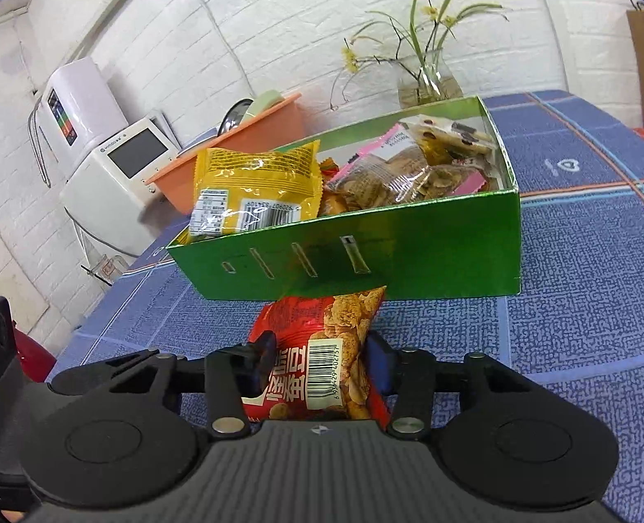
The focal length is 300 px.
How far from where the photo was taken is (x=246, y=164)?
0.208 meters

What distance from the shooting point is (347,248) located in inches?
6.83

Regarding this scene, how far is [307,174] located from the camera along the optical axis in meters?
0.215

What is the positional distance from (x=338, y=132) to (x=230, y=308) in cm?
23.1

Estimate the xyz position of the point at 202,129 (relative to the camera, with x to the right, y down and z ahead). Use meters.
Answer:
(-0.317, -0.350, 0.717)

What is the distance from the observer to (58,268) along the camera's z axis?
0.784 meters

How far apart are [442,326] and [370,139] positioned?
0.243m

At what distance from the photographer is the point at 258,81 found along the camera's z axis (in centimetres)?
59.1

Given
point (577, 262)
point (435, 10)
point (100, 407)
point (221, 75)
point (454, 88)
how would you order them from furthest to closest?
point (221, 75) > point (454, 88) > point (435, 10) > point (577, 262) > point (100, 407)

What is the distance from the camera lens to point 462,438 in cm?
4.9

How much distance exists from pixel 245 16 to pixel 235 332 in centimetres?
64.1

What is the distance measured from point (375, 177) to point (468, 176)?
58 millimetres

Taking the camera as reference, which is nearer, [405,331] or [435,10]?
[405,331]

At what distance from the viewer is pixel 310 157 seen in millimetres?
216

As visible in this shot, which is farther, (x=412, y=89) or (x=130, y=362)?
(x=412, y=89)

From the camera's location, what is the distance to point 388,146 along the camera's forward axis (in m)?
0.188

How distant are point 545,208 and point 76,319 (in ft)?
4.131

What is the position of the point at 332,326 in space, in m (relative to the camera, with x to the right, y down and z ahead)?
(0.005, 0.028, 0.133)

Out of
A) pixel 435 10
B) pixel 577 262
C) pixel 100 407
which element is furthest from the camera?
pixel 435 10

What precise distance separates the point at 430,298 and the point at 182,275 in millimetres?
317

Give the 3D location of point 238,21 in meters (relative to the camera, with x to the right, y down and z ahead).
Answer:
(-0.181, -0.522, 0.498)

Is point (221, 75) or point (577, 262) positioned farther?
point (221, 75)

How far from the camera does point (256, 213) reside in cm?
20.5
